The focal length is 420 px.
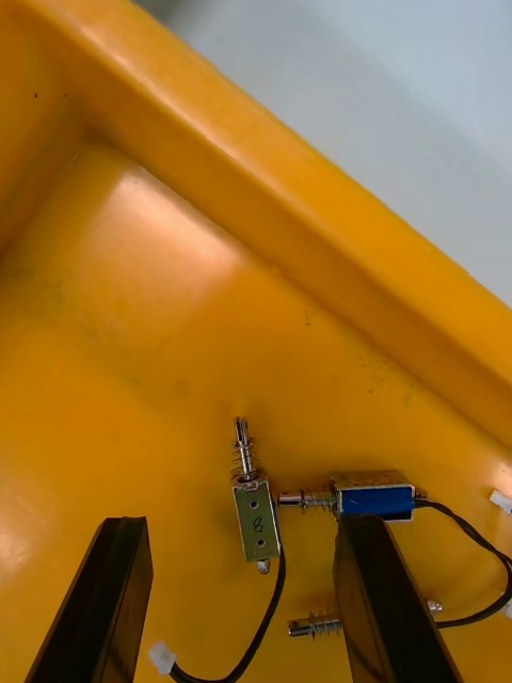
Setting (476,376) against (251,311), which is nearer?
(476,376)

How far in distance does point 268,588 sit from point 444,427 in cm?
9.8

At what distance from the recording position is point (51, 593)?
167 millimetres

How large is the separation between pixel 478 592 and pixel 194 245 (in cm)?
18.6

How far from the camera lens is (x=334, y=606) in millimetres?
172

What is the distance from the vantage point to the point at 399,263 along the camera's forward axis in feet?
0.33

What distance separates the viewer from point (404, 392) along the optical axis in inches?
6.66

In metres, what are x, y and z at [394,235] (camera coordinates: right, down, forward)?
(0.035, -0.023, 0.099)

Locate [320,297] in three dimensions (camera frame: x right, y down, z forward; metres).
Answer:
(0.028, -0.013, 0.158)

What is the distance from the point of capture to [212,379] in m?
0.17

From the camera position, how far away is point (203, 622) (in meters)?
0.17

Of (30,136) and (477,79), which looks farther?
(477,79)

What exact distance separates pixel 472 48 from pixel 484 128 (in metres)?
0.03

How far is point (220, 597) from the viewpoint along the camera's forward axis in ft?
0.56

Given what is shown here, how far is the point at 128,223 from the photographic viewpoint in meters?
0.16

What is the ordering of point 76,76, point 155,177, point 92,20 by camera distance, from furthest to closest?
point 155,177
point 76,76
point 92,20

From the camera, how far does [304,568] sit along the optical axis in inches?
6.74

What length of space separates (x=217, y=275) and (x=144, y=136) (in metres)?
0.06

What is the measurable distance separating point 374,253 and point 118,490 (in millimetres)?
133

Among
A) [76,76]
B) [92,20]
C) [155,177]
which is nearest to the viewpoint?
[92,20]

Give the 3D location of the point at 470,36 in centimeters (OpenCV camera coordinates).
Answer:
(9.0, -11.7, 16.5)

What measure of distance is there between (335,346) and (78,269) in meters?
0.10

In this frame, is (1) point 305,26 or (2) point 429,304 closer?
(2) point 429,304
